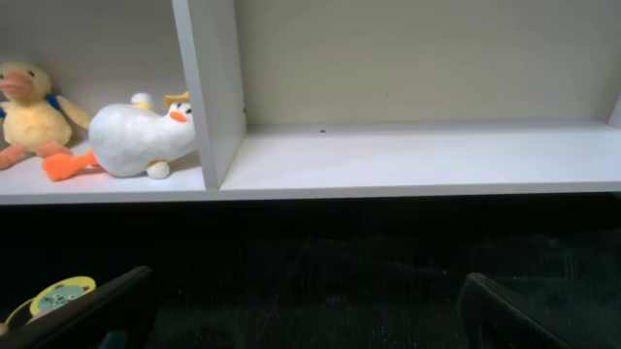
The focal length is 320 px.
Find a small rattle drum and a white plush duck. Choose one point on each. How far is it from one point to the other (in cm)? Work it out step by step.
Small rattle drum: at (58, 297), depth: about 29.2 cm
White plush duck: at (146, 141), depth: about 32.0 cm
Difference across the image: about 16.2 cm
Depth difference = 32.0 - 29.2 = 2.8 cm
Distance = sqrt(difference across the image^2 + depth difference^2) = sqrt(16.2^2 + 2.8^2) = 16.4 cm
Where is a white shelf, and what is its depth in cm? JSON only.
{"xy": [417, 159], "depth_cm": 37.2}
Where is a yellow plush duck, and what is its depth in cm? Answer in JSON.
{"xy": [28, 107], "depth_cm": 37.9}
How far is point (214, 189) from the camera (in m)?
0.32
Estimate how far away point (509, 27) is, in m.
0.42
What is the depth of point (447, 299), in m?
0.29
